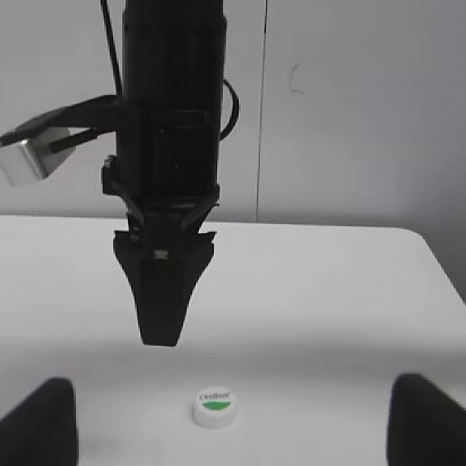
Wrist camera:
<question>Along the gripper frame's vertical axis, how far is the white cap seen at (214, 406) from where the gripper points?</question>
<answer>Down 175 mm</answer>
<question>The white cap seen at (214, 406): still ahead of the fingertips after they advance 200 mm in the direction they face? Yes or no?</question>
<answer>Yes</answer>
